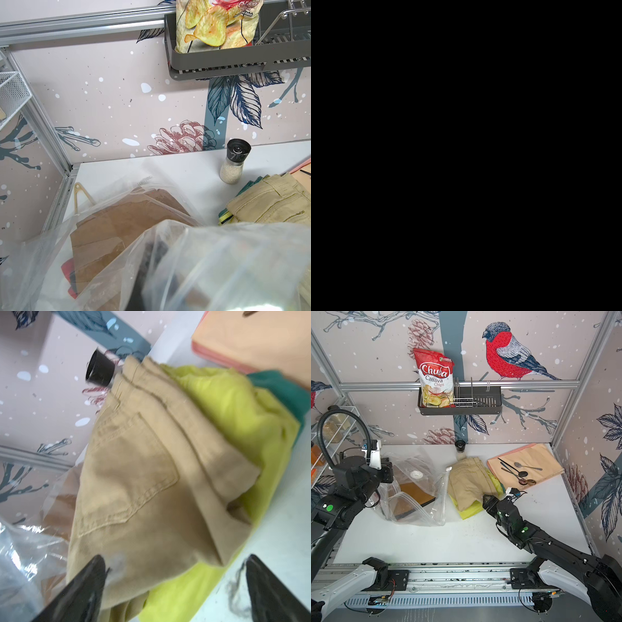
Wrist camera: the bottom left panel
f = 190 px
Sideways, where's the trousers located at column 150, row 480 compared to the fingertips?
I need to move sideways to line up with the trousers located at column 150, row 480, and the move is 2.1 cm to the left.
How much further along its pointing direction must the tool tip go to reach the level of the trousers located at column 150, row 480?
The forward distance from the fingertips along the gripper's axis to the trousers located at column 150, row 480 is 8.2 cm.
